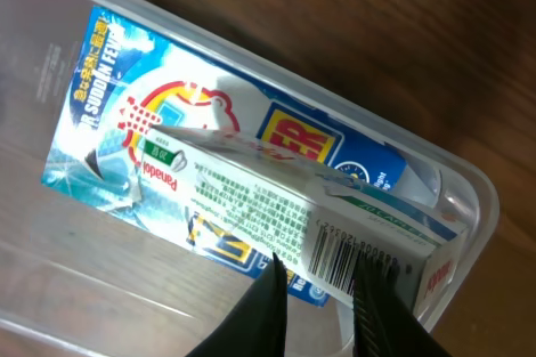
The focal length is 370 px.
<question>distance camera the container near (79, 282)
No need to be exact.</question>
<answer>249 millimetres.</answer>
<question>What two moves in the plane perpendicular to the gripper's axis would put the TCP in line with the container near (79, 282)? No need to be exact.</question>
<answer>164 millimetres left / 112 millimetres down.</answer>
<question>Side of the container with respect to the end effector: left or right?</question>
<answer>Left.</answer>
